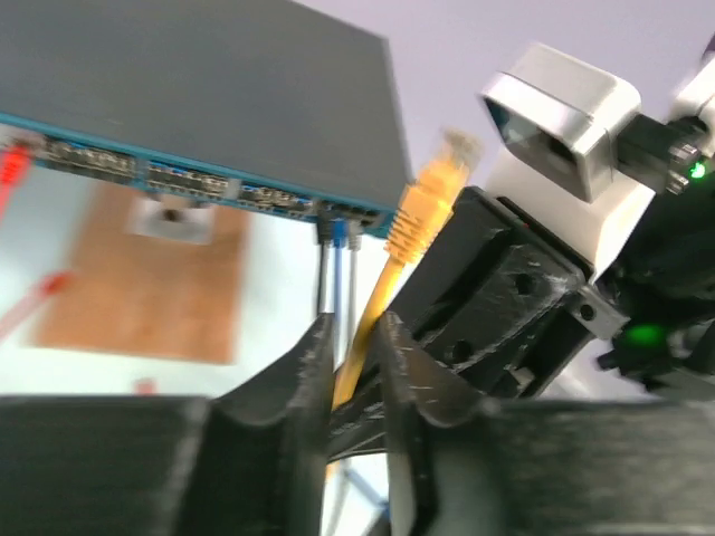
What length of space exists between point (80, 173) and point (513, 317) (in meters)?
0.32

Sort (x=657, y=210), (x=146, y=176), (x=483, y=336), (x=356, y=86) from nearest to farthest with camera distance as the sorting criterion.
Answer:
(x=483, y=336) < (x=657, y=210) < (x=146, y=176) < (x=356, y=86)

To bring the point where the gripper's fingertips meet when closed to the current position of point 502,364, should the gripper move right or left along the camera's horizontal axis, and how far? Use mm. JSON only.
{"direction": "right", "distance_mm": 56}

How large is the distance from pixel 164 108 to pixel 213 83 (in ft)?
0.19

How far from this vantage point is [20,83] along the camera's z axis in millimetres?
296

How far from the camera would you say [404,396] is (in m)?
0.08

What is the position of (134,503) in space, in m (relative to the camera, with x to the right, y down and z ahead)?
(-0.016, 0.016, 0.030)

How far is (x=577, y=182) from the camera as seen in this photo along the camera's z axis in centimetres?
15.2

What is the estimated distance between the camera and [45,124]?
0.29 m

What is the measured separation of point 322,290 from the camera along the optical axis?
14.10 inches

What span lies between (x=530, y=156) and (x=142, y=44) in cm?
35.2

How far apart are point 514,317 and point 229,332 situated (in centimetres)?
48.5

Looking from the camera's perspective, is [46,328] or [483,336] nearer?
[483,336]

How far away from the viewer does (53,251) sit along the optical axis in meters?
0.55

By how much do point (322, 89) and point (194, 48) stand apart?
0.12m

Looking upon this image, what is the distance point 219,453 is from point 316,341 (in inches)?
3.06

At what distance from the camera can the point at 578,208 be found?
0.16m

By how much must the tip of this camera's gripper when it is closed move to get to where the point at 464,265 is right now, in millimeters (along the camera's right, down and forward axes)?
(42, -20, 21)

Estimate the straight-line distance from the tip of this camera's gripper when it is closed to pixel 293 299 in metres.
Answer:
0.51

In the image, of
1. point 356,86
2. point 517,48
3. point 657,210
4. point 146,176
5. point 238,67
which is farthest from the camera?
point 517,48

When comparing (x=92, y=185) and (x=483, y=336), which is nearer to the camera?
(x=483, y=336)

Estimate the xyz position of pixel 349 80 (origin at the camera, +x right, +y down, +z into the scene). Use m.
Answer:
(-0.013, -0.202, 0.461)

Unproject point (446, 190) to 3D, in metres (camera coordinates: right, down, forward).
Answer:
(0.027, -0.026, 0.139)

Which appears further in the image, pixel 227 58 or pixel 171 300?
pixel 171 300

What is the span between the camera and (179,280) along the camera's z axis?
1.929ft

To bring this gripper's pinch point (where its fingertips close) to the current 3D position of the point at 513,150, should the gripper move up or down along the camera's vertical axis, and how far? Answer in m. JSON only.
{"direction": "up", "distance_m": 0.066}

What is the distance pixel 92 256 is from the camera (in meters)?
0.56
